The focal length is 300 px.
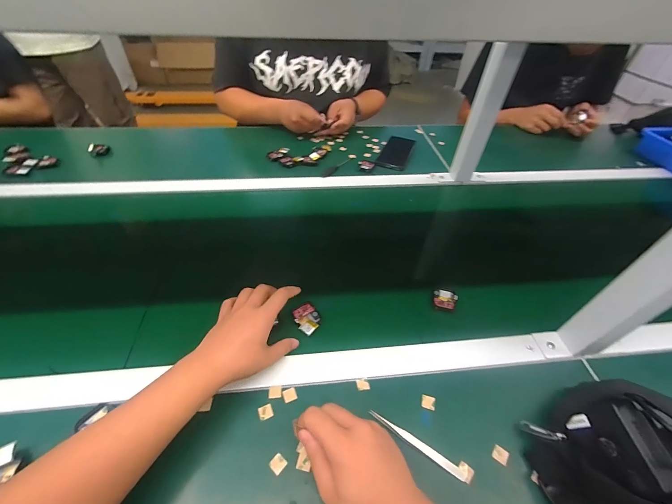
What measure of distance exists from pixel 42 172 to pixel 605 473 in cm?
111.4

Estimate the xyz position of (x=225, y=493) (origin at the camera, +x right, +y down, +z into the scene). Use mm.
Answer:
(-115, 251, 311)

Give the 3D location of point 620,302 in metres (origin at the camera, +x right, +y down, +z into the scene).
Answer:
(0.343, 0.061, 0.360)

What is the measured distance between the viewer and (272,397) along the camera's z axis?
0.374m

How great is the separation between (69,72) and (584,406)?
1930 mm

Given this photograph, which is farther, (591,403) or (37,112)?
(37,112)

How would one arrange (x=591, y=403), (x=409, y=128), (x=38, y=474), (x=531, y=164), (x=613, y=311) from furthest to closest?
1. (x=531, y=164)
2. (x=409, y=128)
3. (x=613, y=311)
4. (x=591, y=403)
5. (x=38, y=474)

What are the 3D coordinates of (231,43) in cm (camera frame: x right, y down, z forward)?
(-29.2, -58.2, 83.3)

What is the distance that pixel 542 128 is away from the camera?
96.9 cm

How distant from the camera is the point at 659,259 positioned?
1.039ft

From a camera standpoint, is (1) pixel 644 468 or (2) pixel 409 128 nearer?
(1) pixel 644 468

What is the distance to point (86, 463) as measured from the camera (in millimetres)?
236

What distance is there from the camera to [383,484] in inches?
9.84

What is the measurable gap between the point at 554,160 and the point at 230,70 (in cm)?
110.7

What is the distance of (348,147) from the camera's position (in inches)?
33.33

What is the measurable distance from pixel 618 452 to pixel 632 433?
0.92 inches

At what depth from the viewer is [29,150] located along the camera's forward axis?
0.751m

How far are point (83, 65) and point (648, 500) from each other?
1956 millimetres

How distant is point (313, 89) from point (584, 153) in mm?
1064

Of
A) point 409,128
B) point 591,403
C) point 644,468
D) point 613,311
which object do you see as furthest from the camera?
point 409,128

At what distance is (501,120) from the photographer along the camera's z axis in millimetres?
1033

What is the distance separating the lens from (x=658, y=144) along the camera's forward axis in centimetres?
83.2

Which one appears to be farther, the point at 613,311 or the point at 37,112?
the point at 37,112
